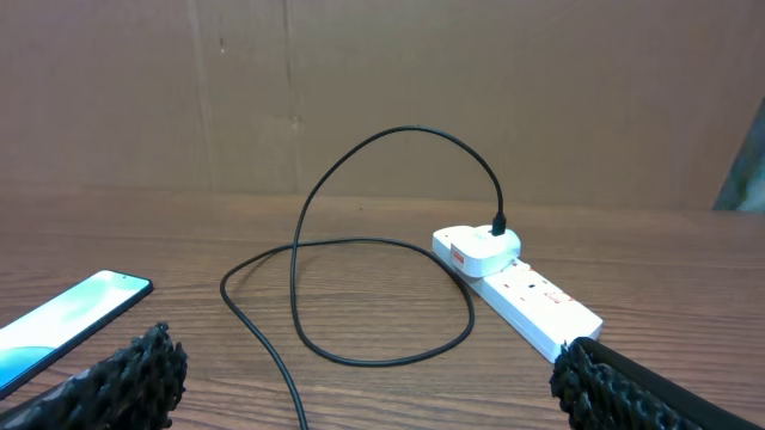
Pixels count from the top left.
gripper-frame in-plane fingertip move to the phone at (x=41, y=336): 29.7 centimeters left; 16.6 centimeters down.
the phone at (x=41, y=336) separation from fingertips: 38.8 centimeters.
